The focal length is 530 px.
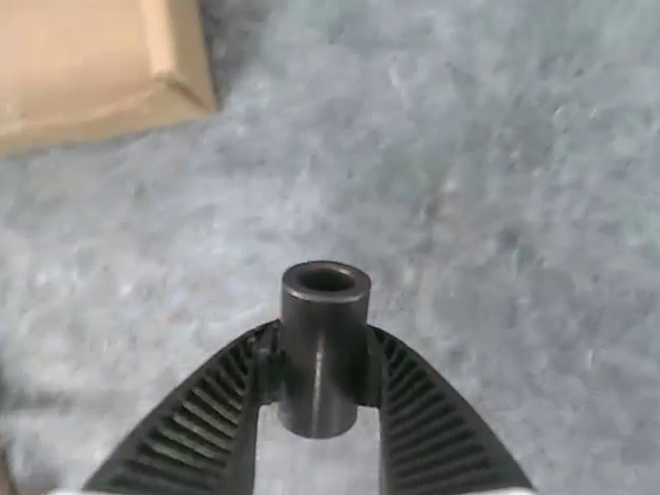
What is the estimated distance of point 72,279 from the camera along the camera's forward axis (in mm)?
170

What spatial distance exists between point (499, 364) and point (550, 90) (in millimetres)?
80

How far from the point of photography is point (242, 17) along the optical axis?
157 millimetres

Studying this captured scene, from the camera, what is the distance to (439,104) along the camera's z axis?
0.502ft

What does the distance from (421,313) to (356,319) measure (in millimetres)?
49

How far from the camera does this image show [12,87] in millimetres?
166

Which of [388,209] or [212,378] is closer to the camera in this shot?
[212,378]

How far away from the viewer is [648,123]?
0.147 m

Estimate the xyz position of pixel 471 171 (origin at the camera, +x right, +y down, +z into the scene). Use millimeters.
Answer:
(41, -22, 153)

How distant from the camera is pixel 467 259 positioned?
0.510 ft

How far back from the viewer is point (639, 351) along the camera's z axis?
152 millimetres

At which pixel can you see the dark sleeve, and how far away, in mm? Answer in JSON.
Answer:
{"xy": [321, 360], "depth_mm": 114}

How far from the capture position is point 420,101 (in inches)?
6.04

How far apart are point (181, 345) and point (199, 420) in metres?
0.074

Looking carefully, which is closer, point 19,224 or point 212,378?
point 212,378

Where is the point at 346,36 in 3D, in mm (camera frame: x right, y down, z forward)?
(5, -61, 154)

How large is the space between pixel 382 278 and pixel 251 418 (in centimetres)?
6.8
